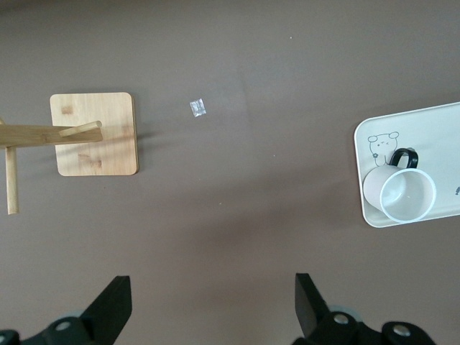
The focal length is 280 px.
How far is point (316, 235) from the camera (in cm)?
56.9
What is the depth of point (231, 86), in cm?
52.8
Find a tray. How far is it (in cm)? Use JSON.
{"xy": [430, 129], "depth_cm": 53.0}
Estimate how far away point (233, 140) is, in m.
0.544
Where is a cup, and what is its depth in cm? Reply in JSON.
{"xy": [401, 192], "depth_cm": 55.2}
